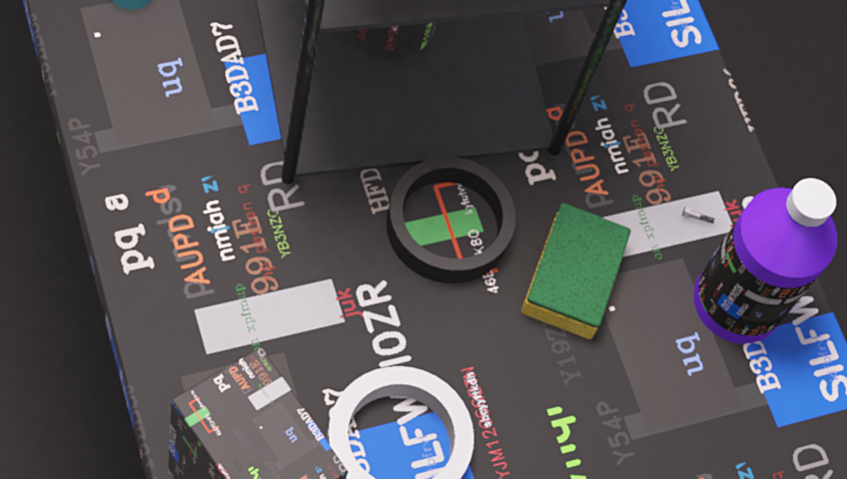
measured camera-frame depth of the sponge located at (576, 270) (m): 1.3
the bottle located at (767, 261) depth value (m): 1.2
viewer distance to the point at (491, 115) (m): 1.4
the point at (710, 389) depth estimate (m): 1.3
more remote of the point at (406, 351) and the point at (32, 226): point at (32, 226)
